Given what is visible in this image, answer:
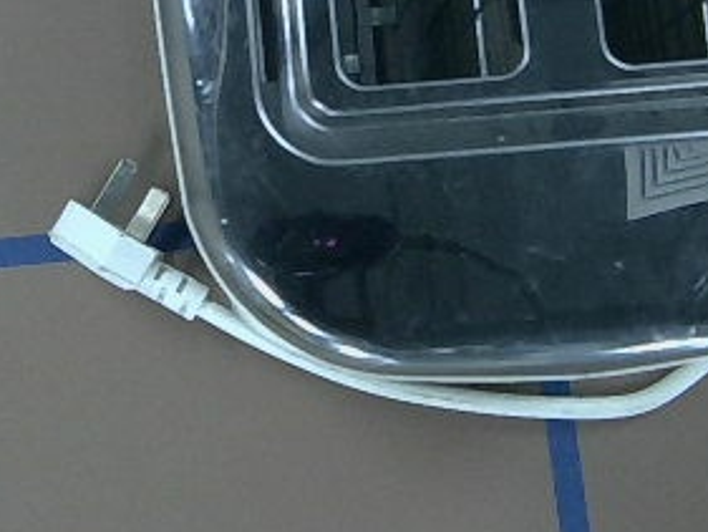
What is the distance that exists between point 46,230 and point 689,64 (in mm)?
241

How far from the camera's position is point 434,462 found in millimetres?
405

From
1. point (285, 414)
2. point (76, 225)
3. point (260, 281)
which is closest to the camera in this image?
point (260, 281)

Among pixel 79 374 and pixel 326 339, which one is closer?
pixel 326 339

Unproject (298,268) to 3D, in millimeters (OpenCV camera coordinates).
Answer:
(-11, 0, 221)

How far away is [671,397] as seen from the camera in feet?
1.349

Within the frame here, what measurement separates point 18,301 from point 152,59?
0.315ft

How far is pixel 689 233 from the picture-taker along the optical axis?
228 millimetres

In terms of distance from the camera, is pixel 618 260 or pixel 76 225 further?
pixel 76 225

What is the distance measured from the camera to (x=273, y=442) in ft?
1.314

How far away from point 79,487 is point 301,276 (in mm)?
204

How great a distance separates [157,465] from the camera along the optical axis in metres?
0.396

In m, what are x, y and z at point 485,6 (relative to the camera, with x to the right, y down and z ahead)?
(0.028, -0.055, 0.246)

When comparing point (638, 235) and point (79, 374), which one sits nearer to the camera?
point (638, 235)

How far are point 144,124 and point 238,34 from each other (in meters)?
0.187

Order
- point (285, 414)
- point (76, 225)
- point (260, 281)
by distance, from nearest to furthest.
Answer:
point (260, 281) → point (76, 225) → point (285, 414)

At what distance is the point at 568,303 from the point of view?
0.226 m

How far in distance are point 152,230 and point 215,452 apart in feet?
0.253

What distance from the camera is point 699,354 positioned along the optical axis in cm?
23.3

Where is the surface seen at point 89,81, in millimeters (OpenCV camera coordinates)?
(-93, -64, 402)

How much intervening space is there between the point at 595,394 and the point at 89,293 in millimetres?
176

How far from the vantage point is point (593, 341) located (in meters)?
0.228

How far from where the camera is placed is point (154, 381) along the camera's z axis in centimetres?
39.8
